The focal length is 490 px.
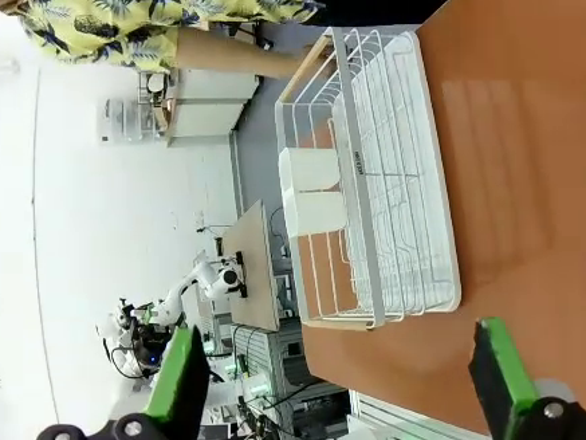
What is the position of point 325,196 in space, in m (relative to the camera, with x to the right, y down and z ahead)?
(0.057, -0.042, 0.859)

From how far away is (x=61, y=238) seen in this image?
11.432 feet

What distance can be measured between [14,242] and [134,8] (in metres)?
3.200

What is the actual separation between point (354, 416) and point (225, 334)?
6.190ft

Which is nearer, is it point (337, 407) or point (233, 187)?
point (337, 407)

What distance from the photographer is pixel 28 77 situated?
11.917 feet

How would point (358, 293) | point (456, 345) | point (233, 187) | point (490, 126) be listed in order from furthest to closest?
point (233, 187) > point (358, 293) > point (456, 345) > point (490, 126)

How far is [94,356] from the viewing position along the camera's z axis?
11.105 ft

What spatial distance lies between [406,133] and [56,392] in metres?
3.457

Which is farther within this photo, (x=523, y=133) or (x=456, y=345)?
(x=456, y=345)

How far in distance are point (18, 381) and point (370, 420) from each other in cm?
309.8

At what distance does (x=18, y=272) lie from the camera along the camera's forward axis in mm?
3285

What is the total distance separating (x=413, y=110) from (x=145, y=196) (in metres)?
3.430

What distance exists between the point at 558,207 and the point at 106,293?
11.743ft

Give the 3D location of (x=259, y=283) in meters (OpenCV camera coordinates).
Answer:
(-0.154, 0.287, 2.183)

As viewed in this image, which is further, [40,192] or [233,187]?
[233,187]

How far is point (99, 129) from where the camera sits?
381.2cm

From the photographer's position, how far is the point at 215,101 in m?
4.063

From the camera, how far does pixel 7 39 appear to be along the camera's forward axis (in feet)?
10.801

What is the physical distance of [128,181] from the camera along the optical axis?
3.807 m

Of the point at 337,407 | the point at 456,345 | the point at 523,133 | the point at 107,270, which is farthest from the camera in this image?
the point at 107,270

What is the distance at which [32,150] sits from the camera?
3.540 meters

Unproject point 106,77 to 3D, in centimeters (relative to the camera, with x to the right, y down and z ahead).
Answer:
(-164.3, -122.7, 390.6)
